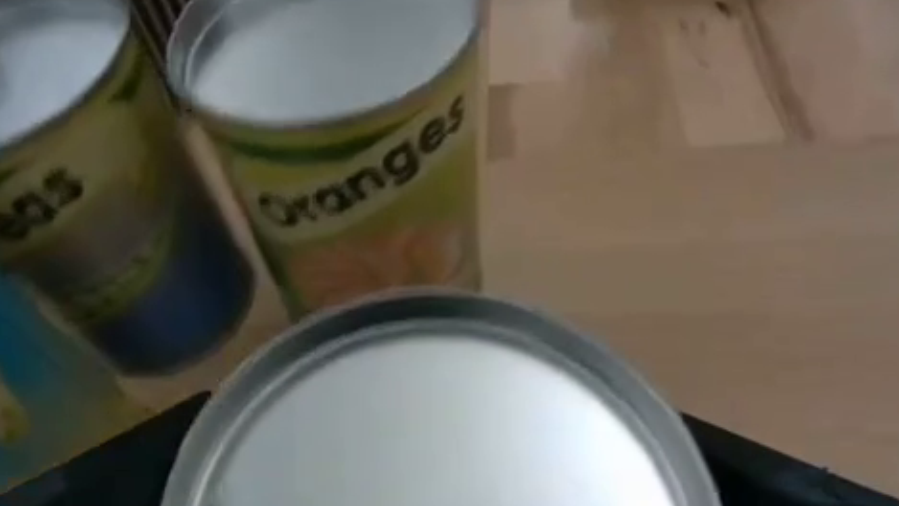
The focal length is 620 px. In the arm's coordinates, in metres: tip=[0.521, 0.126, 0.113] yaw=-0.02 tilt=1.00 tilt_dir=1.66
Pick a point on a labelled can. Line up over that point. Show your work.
Labelled can: at (12, 112)
Where the gripper would land: (437, 430)
Gap right in the picture ≈ -0.083 m
Gap up in the picture ≈ 0.062 m
Picture right, in the arm's axes = (cos(yaw), sin(yaw)) = (cos(-0.02), sin(-0.02)) = (1.000, -0.020)
Picture up, in the arm's axes = (-sin(yaw), cos(yaw)) = (0.020, 1.000)
Move = gap right * picture right + gap up * picture up = -0.083 * (1.000, -0.020) + 0.062 * (0.020, 1.000) = (-0.082, 0.064) m
Target = tip + move = (0.521, 0.126) + (-0.082, 0.064) = (0.439, 0.190) m
Length of the move = sqrt((-0.082)^2 + 0.064^2) = 0.104 m
Already lined up (within 0.02 m)? 0.104 >= 0.02, so no
